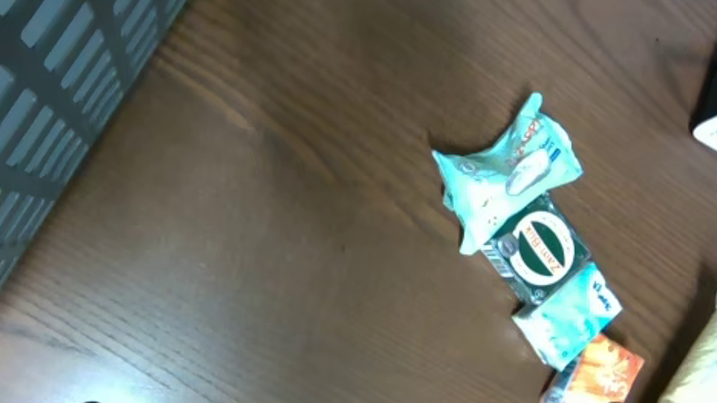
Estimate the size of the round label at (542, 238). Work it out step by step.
Physical span ≈ 5.6 cm
Edge pixels: (542, 212), (542, 285)
Span in the image = 285 - 212 = 73 px
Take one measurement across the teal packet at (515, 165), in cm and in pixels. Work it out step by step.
Physical span ≈ 10.7 cm
Edge pixels: (448, 206), (568, 134)
Span in the image = sqrt((568 - 448)^2 + (206 - 134)^2) = 140 px
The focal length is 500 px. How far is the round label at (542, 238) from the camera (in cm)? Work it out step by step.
Distance from the camera = focal length * physical span / span in the image = 500 * 5.6 / 73 = 38.4 cm
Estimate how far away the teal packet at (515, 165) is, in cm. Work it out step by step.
Distance from the camera = focal length * physical span / span in the image = 500 * 10.7 / 140 = 38.2 cm
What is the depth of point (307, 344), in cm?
35.8
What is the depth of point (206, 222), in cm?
34.1
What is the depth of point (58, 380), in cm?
31.9
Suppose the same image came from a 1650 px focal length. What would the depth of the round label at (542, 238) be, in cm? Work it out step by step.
Distance from the camera = focal length * physical span / span in the image = 1650 * 5.6 / 73 = 126.6 cm
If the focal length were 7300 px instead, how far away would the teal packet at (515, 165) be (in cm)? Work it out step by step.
Distance from the camera = focal length * physical span / span in the image = 7300 * 10.7 / 140 = 557.9 cm
